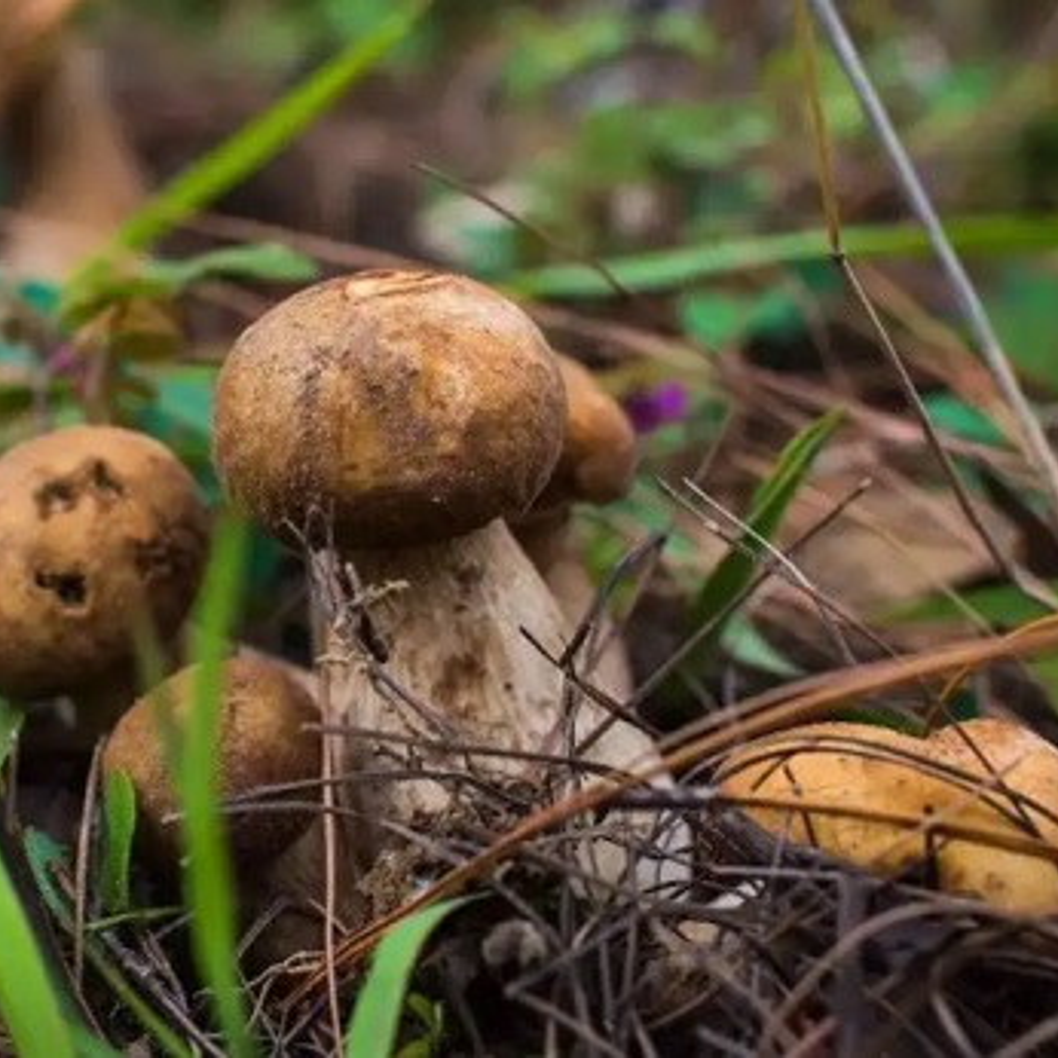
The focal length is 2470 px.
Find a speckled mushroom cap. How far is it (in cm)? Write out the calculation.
Location: (389, 411)
Edges: (215, 426), (564, 392)
Size in the image = √((564 − 215)² + (426 − 392)²) = 351 px
True size ≈ 4.1 cm
Depth = focal length × true size ÷ size in the image = 2470 × 4.1 ÷ 351 = 28.9 cm
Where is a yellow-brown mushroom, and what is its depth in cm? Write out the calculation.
Location: (417, 518)
Edges: (350, 279), (484, 775)
Size in the image = √((484 − 350)² + (775 − 279)²) = 514 px
True size ≈ 6.1 cm
Depth = focal length × true size ÷ size in the image = 2470 × 6.1 ÷ 514 = 29.3 cm
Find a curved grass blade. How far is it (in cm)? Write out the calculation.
Location: (759, 527)
Edges: (695, 655), (830, 411)
Size in the image = √((830 − 695)² + (655 − 411)²) = 279 px
True size ≈ 3.8 cm
Depth = focal length × true size ÷ size in the image = 2470 × 3.8 ÷ 279 = 33.6 cm
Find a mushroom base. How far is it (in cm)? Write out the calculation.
Location: (460, 686)
Edges: (365, 551), (610, 879)
Size in the image = √((610 − 365)² + (879 − 551)²) = 409 px
True size ≈ 5.2 cm
Depth = focal length × true size ÷ size in the image = 2470 × 5.2 ÷ 409 = 31.4 cm
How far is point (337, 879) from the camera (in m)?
0.31
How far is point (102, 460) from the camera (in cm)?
33.3
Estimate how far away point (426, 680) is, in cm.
31.3
